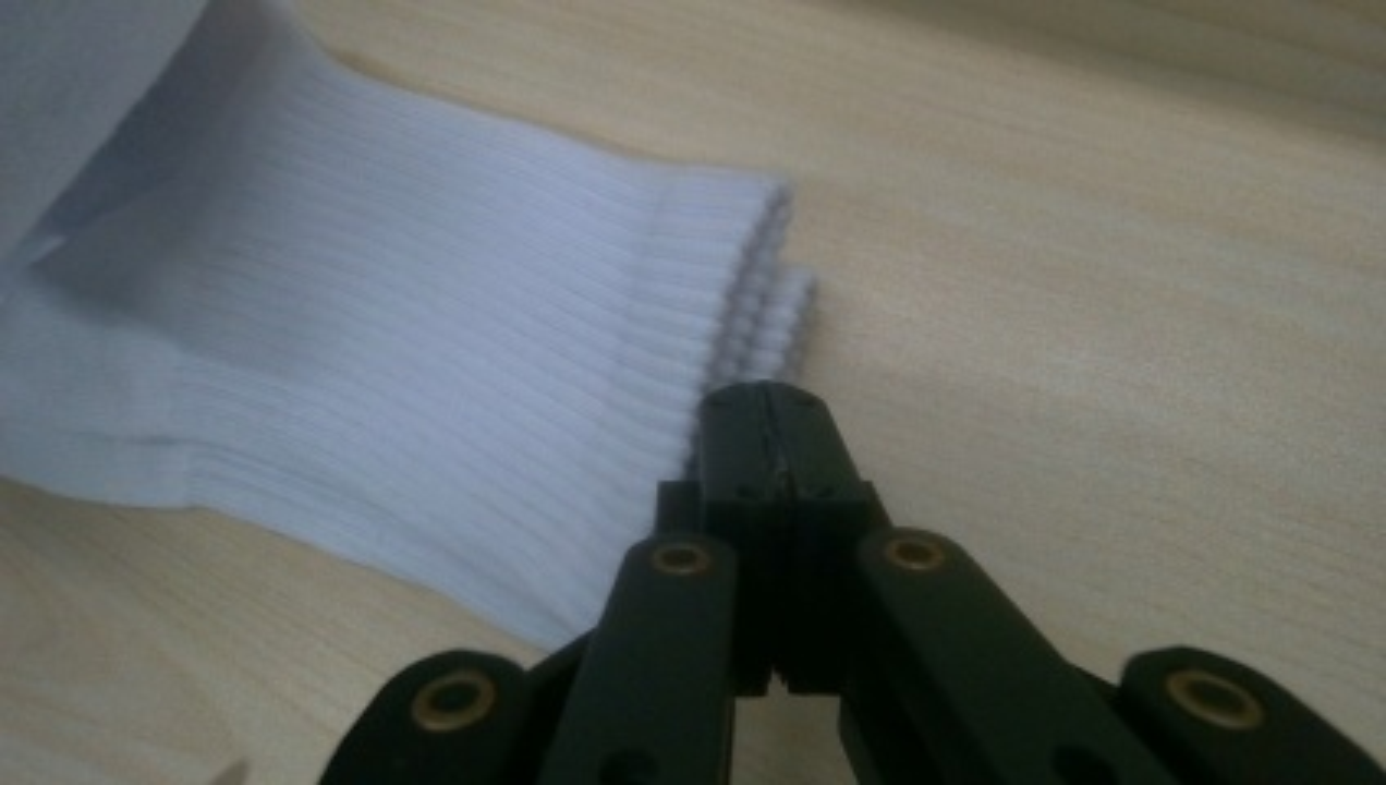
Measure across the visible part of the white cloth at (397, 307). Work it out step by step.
Real size: about 8.3 cm
Opposite edges: (316, 540), (467, 108)
Size in the image = sqrt((467 - 316)^2 + (540 - 108)^2) = 458 px
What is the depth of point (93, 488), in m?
0.142
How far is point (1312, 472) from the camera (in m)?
0.105
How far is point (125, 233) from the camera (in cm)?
14.0
